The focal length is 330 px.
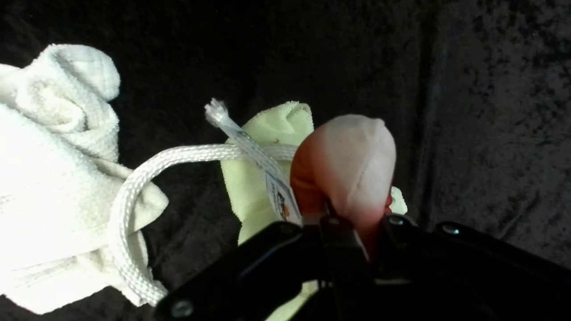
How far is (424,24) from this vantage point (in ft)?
0.955

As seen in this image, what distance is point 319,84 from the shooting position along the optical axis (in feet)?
0.930

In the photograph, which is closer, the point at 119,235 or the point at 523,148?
the point at 119,235

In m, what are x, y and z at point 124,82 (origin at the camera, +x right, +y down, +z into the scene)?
(-0.131, -0.065, 0.265)

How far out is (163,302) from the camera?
86mm

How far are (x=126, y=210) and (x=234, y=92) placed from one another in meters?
0.126

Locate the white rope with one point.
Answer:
(117, 223)

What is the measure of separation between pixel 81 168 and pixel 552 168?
0.412 metres

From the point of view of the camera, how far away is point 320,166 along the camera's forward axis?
0.488 feet

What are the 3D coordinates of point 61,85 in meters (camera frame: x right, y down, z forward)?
(-0.155, -0.053, 0.226)

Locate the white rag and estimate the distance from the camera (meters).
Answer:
(53, 191), 0.228 meters

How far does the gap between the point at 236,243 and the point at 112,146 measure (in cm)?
12.8

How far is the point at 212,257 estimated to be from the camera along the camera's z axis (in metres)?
0.282

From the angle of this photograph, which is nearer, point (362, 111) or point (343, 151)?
point (343, 151)

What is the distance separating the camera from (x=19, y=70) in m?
0.253

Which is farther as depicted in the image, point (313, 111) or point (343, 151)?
point (313, 111)

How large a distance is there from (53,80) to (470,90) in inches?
13.29

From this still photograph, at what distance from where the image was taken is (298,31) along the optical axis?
10.94 inches

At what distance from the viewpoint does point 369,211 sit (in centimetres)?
13.6
